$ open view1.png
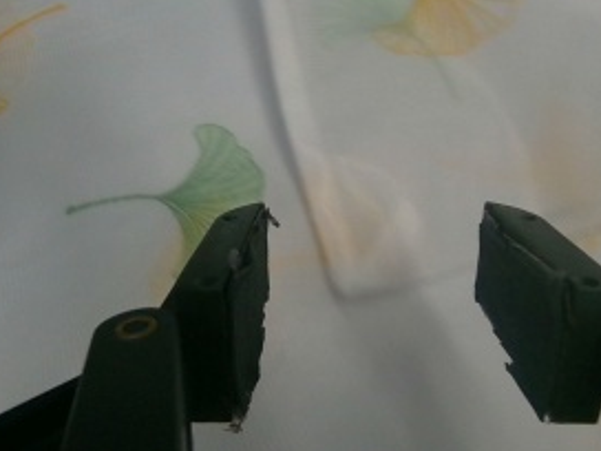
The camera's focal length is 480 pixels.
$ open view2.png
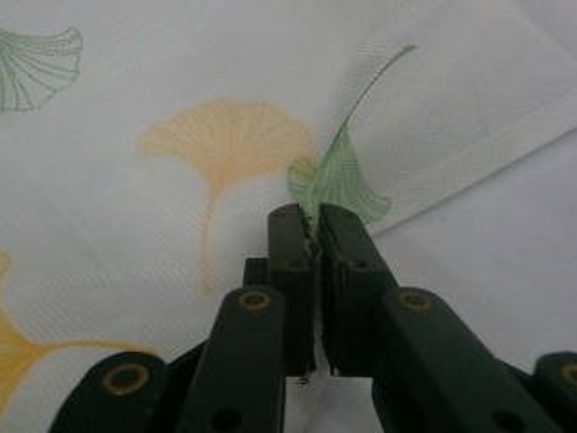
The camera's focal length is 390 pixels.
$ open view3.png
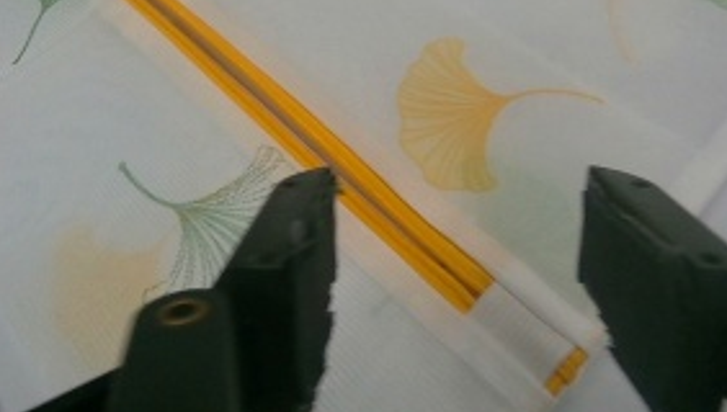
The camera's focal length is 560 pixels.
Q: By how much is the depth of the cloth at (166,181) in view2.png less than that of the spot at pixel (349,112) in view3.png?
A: 1.6 in
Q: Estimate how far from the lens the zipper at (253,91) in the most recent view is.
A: 7.2 in
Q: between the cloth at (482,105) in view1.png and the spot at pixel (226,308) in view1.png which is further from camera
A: the cloth at (482,105) in view1.png
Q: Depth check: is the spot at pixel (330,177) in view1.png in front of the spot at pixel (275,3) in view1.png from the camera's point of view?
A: yes
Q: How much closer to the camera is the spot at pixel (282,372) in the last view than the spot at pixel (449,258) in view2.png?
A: 2.1 in
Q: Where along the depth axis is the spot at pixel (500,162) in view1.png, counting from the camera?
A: 6.1 in
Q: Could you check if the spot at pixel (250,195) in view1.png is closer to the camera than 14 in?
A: yes
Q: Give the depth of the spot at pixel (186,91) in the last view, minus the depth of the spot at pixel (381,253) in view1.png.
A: 1.7 in
